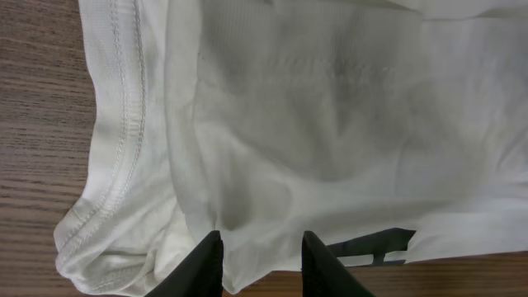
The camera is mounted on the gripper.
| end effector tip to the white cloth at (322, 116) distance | 0.074 metres |
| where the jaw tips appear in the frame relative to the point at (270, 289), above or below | above |
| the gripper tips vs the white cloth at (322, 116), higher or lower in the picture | lower |
